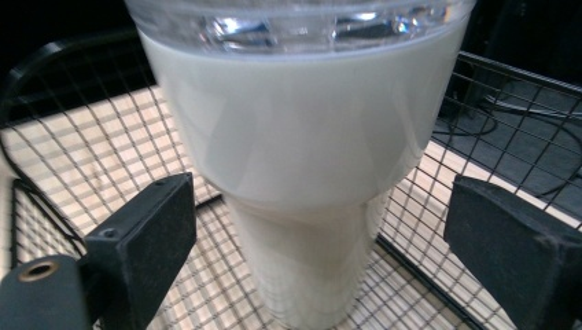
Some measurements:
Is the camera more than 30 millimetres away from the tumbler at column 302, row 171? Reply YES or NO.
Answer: YES
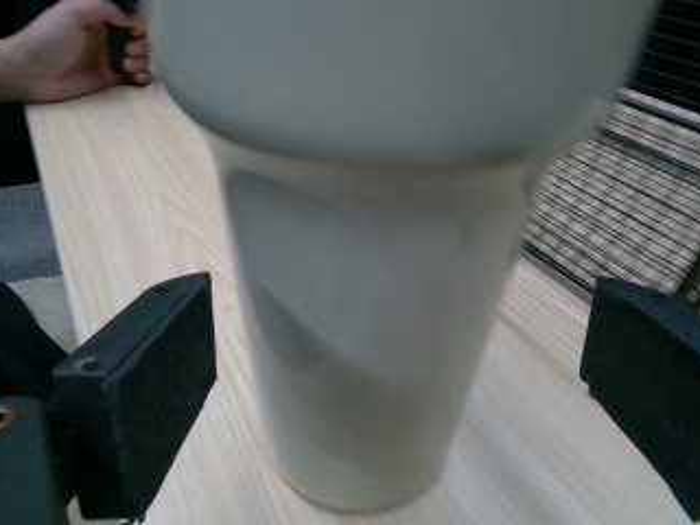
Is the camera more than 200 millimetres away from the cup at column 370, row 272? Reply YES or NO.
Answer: NO
